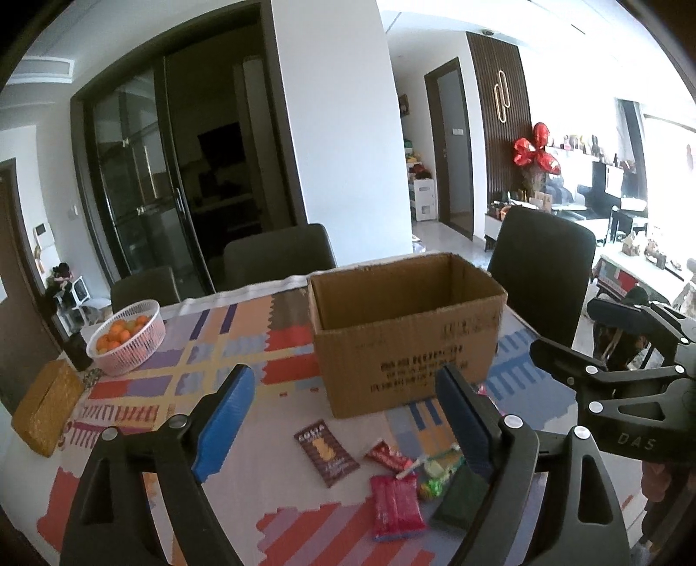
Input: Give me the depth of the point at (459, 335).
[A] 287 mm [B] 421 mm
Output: [A] 287 mm
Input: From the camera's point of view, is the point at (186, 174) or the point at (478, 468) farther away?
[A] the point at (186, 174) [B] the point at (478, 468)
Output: [A] the point at (186, 174)
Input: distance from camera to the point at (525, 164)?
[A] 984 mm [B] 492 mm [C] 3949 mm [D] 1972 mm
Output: [D] 1972 mm
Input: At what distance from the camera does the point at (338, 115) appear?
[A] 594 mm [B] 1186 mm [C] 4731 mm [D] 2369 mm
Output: [B] 1186 mm
